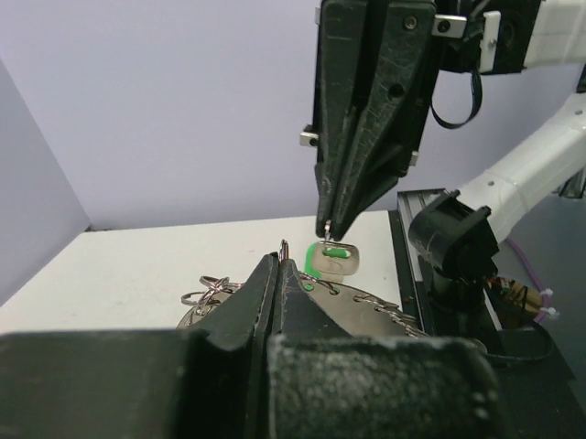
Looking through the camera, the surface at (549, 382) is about 14 inches away.
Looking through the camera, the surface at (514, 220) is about 15 inches away.
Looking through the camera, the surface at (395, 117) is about 8 inches away.
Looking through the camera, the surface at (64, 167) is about 32 inches away.
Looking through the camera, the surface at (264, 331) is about 3 inches away.
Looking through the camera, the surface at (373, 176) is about 8 inches away.
